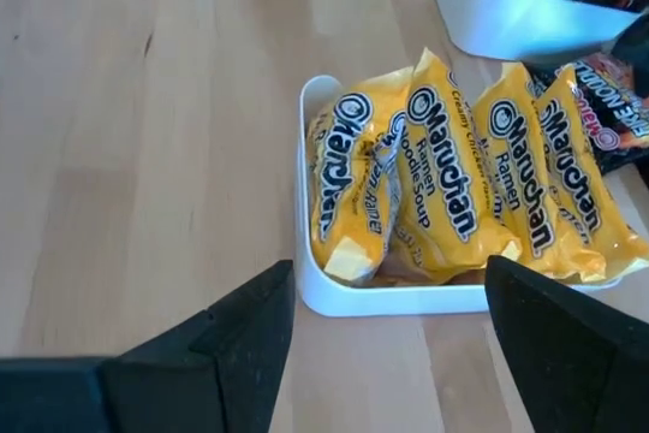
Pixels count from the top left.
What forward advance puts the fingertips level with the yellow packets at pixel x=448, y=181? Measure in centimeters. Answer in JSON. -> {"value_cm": 11.0}
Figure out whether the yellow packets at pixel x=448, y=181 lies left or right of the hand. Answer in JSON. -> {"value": "right"}
